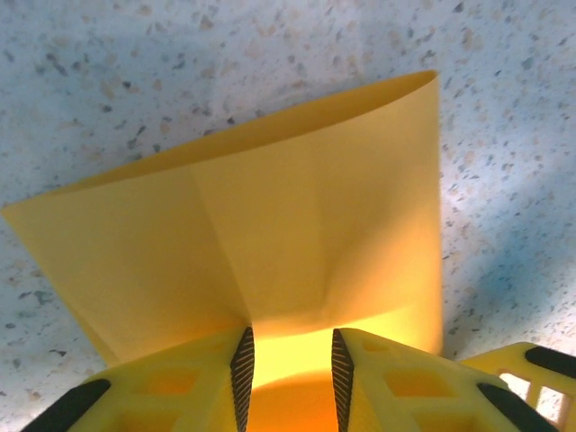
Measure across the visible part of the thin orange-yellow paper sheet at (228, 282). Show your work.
True size ≈ 10.3 cm
Edges: (86, 331), (438, 211)
Apparent size = √((438 − 86)² + (331 − 211)²) = 372 px
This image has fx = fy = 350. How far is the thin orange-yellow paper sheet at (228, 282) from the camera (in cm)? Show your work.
Distance = focal length × true size / apparent size = 350 × 10.3 / 372 = 9.7 cm
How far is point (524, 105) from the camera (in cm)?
11.1
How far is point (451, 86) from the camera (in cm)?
9.9
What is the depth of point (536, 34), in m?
0.10
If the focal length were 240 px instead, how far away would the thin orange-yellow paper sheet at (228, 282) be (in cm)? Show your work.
Distance = focal length × true size / apparent size = 240 × 10.3 / 372 = 6.6 cm
